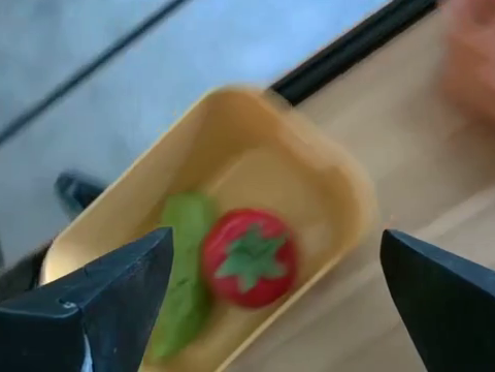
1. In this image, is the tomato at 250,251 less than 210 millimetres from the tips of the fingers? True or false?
true
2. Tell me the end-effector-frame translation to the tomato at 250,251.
left: 7 millimetres, down: 58 millimetres, forward: 96 millimetres
